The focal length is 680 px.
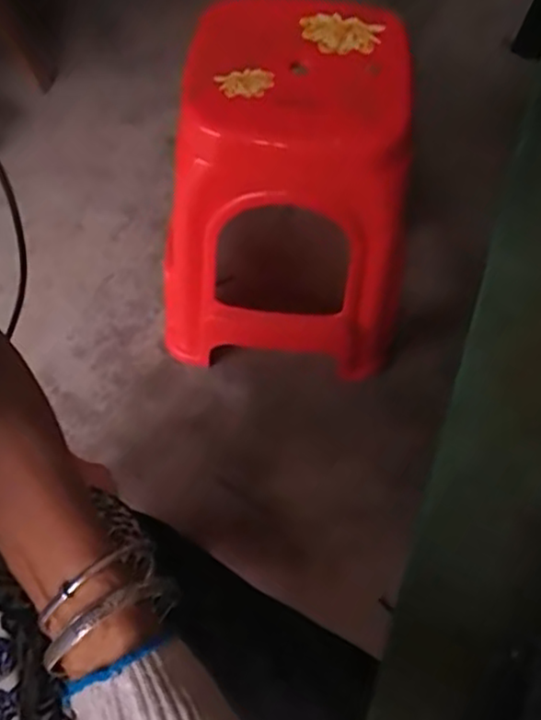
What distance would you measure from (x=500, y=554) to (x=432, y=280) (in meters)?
0.918

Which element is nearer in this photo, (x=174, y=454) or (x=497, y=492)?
(x=497, y=492)

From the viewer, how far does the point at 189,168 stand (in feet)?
2.893

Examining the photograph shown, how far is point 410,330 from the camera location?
1311mm

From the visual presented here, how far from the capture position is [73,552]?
0.996 feet

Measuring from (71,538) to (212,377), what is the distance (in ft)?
2.759

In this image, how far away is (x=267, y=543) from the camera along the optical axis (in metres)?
1.052

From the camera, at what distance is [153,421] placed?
1137mm

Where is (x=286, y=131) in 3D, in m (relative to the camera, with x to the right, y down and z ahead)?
(0.020, -0.279, 0.830)

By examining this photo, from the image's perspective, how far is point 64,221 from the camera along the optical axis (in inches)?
54.03

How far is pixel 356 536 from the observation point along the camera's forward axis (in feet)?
3.314

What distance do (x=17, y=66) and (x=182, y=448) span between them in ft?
3.174

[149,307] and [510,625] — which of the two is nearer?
[510,625]

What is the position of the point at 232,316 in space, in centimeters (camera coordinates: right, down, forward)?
(-5.8, -6.5, 102.7)

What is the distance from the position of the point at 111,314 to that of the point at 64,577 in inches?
38.48

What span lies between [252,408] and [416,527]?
2.105 ft

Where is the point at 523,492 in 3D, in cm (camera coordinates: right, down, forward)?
(16.9, 8.8, 45.4)

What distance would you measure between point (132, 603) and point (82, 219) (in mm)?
1195

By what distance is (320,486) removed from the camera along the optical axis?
1.037 metres

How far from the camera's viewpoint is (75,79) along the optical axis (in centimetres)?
161.9

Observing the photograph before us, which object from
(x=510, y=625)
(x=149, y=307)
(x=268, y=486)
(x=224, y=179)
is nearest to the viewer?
(x=510, y=625)

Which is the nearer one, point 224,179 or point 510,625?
point 510,625

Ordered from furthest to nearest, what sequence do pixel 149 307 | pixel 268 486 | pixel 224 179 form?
pixel 149 307 > pixel 268 486 > pixel 224 179
